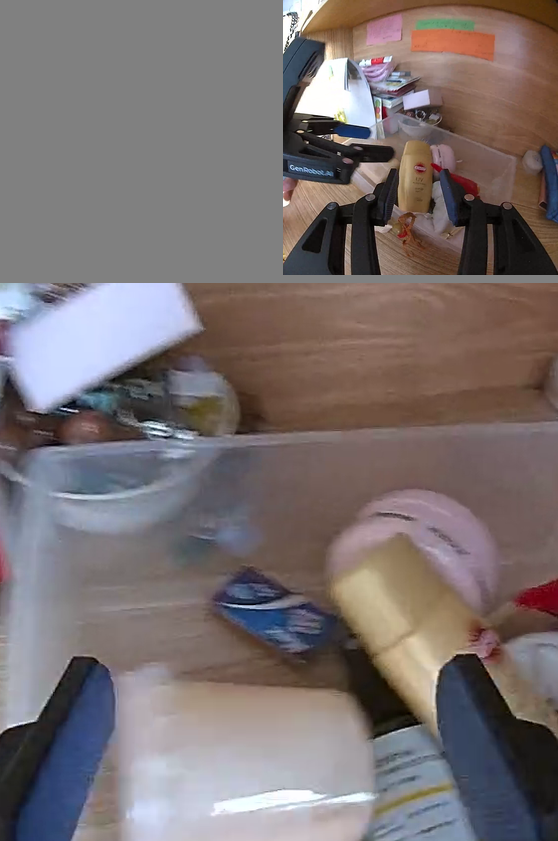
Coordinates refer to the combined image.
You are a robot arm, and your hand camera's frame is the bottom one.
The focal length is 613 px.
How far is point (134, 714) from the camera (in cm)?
14.5
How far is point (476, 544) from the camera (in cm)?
20.6
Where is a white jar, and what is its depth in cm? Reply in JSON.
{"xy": [244, 784], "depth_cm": 14.3}
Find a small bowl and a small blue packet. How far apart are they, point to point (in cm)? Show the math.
Small bowl: at (119, 476), depth ≈ 22.0 cm
Small blue packet: at (279, 625), depth ≈ 23.9 cm
Difference in the image plane ≈ 8.2 cm
Depth difference = 23.9 - 22.0 = 1.9 cm
Straight-line distance = √(difference in the image plane² + depth difference²) = √(8.2² + 1.9²) = 8.4 cm
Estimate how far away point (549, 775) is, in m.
0.08
